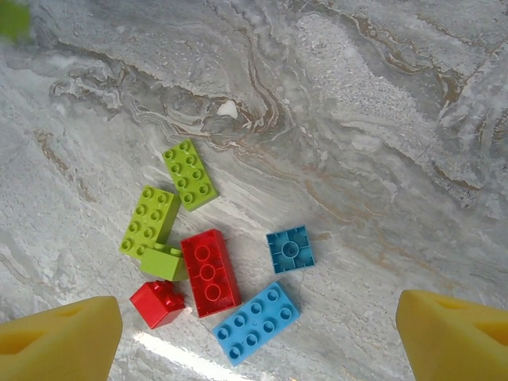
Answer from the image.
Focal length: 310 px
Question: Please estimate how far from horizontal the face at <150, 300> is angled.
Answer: about 1 degree

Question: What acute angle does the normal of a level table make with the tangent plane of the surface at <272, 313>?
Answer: about 88 degrees

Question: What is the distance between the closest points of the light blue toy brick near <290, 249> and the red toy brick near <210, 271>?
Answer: about 3.3 cm

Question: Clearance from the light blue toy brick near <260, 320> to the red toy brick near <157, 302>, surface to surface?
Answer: about 3.4 cm

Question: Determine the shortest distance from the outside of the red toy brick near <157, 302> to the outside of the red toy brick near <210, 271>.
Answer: about 1.5 cm

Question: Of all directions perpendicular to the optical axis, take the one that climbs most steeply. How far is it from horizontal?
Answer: about 18 degrees

